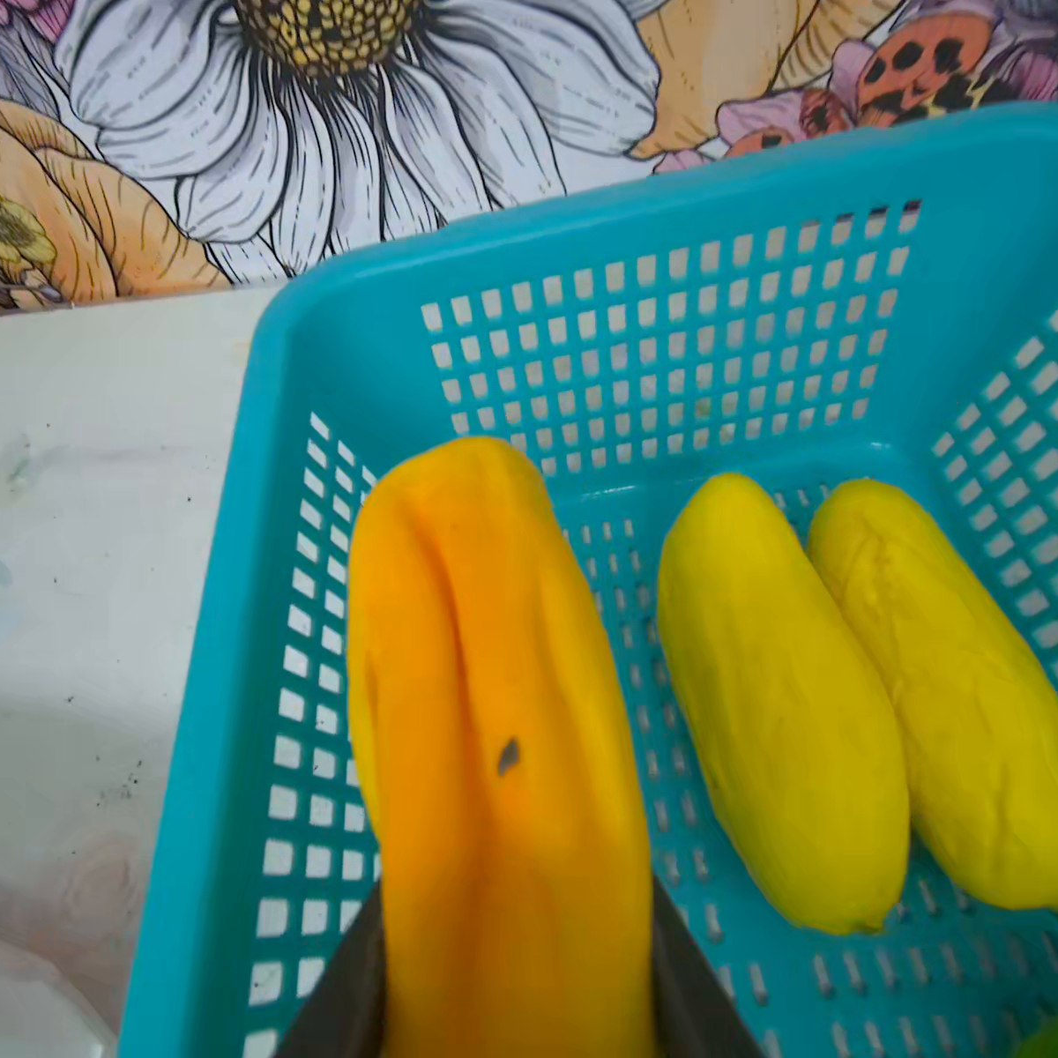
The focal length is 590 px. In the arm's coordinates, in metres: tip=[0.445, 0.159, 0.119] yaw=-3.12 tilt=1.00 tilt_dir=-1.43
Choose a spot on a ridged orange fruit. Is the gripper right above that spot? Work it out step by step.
Ridged orange fruit: pixel (491, 698)
Going straight down, the gripper lands at: (521, 891)
Gap right in the picture ≈ -0.001 m
Gap up in the picture ≈ 0.023 m
Picture right, in the arm's axes = (cos(yaw), sin(yaw)) = (cos(-3.12), sin(-3.12)) = (-1.000, -0.022)
Picture up, in the arm's axes = (-sin(yaw), cos(yaw)) = (0.022, -1.000)
Move = gap right * picture right + gap up * picture up = -0.001 * (-1.000, -0.022) + 0.023 * (0.022, -1.000) = (0.002, -0.023) m
Goal = tip + move = (0.445, 0.159) + (0.002, -0.023) = (0.447, 0.136) m
Distance to move = sqrt(0.002^2 + (-0.023)^2) = 0.023 m
Lined up (within 0.02 m)? 0.023 >= 0.02, so no
